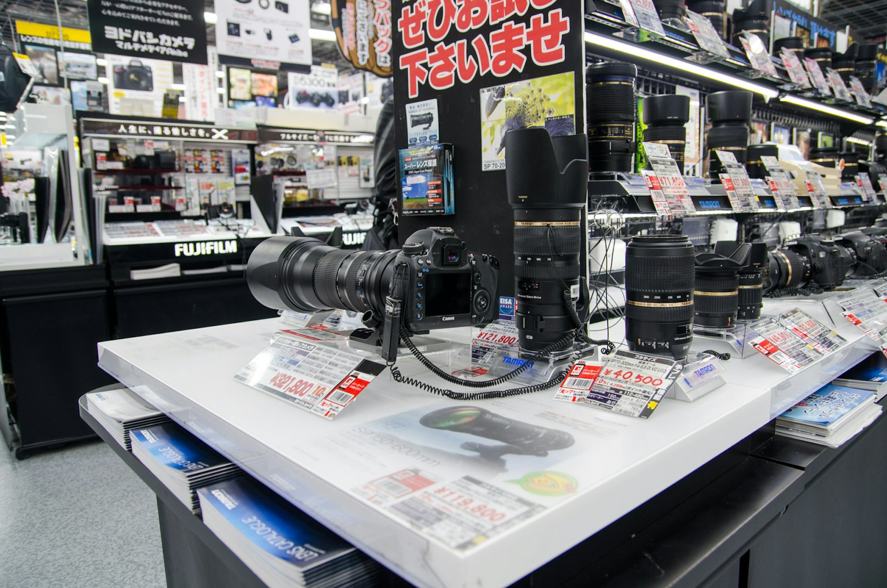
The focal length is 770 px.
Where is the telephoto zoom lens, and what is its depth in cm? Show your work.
Pixel: (545, 234)
Opposite edges: (542, 127), (553, 352)
Size in the image = √((553 − 542)² + (352 − 127)²) = 225 px
Actual size ≈ 26.8 cm
Distance from the camera = focal length × actual size ÷ size in the image = 770 × 26.8 ÷ 225 = 91.7 cm
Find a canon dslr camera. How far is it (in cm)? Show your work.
Pixel: (379, 282)
Opposite edges: (246, 272), (497, 290)
Size in the image = √((497 − 246)² + (290 − 272)²) = 252 px
Actual size ≈ 29.6 cm
Distance from the camera = focal length × actual size ÷ size in the image = 770 × 29.6 ÷ 252 = 90.4 cm
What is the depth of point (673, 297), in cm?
92.1
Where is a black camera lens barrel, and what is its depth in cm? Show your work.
Pixel: (659, 294)
Opposite edges: (658, 235), (660, 353)
Size in the image = √((660 − 658)² + (353 − 235)²) = 118 px
Actual size ≈ 14.3 cm
Distance from the camera = focal length × actual size ÷ size in the image = 770 × 14.3 ÷ 118 = 93.3 cm
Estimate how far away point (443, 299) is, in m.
0.889
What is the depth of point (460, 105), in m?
1.210
